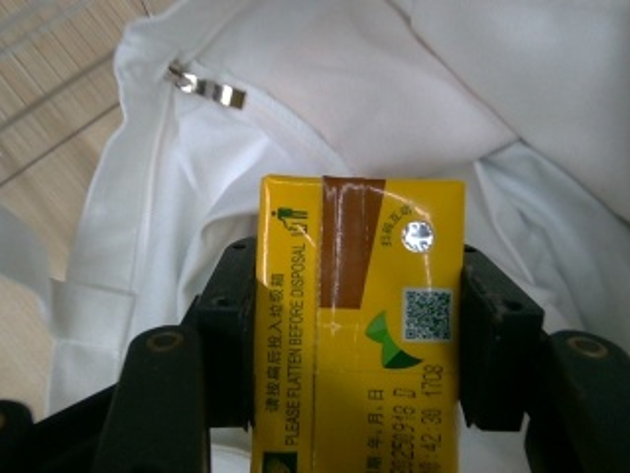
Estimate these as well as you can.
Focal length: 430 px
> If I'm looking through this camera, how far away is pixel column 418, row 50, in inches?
7.3 inches.
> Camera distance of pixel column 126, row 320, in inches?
7.3 inches.
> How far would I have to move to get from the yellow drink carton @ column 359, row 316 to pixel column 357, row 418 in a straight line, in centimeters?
1.9 centimeters.
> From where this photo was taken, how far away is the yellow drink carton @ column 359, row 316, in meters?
0.082 meters.
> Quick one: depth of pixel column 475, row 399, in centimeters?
7.6 centimeters.
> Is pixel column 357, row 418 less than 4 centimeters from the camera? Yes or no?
No.
